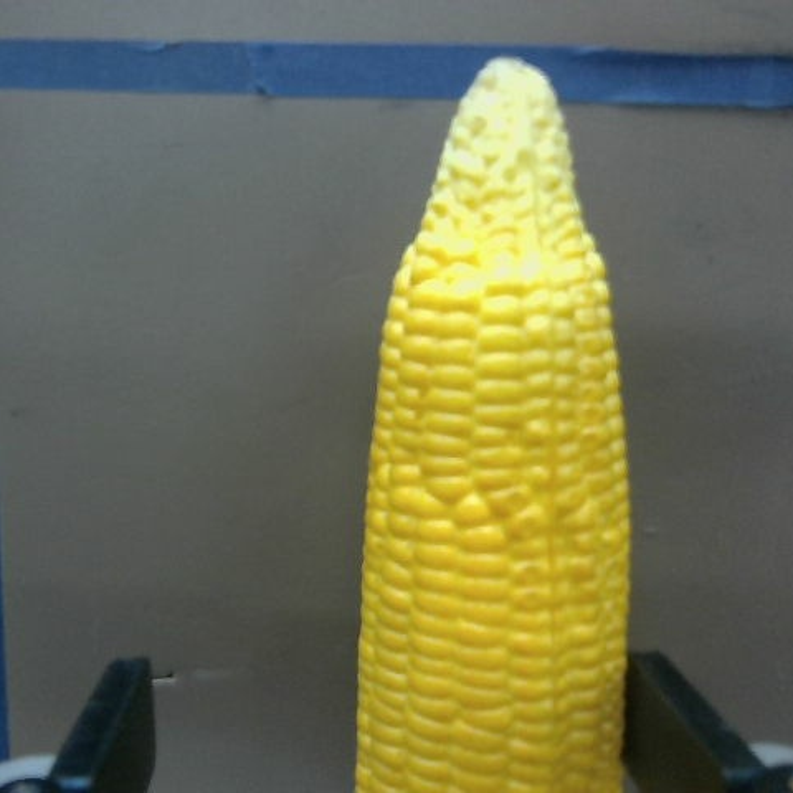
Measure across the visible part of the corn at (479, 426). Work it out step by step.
Actual size ≈ 4.1 cm
Opposite edges: (376, 424), (622, 431)
Size in pixels = √((622 - 376)² + (431 - 424)²) = 246 px
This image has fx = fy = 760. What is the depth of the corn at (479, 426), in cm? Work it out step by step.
Distance from the camera = focal length × actual size / size in pixels = 760 × 4.1 / 246 = 12.7 cm
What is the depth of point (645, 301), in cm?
15.3
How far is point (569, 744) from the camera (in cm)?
12.7
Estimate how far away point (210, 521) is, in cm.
17.6
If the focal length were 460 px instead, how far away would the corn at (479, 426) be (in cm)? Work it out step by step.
Distance from the camera = focal length × actual size / size in pixels = 460 × 4.1 / 246 = 7.7 cm
